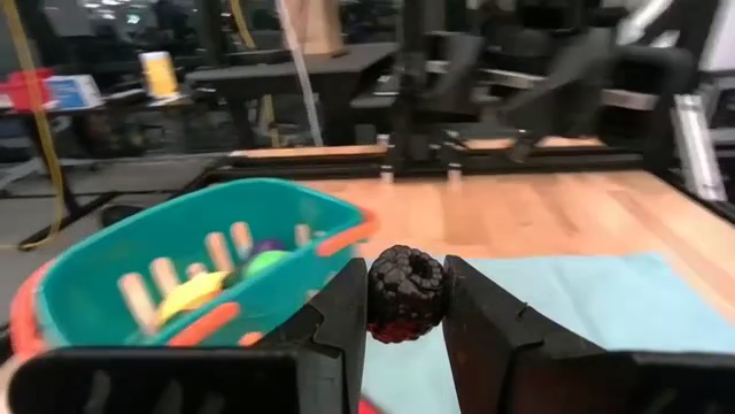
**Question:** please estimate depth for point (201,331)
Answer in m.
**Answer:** 0.202 m

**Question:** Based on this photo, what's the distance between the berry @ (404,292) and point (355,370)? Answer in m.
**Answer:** 0.022 m

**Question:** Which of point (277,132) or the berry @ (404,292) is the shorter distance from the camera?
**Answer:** the berry @ (404,292)

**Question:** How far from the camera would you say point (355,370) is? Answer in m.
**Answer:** 0.076 m

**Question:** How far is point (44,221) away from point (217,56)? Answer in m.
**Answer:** 2.391 m

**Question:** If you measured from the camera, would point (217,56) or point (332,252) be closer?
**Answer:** point (332,252)

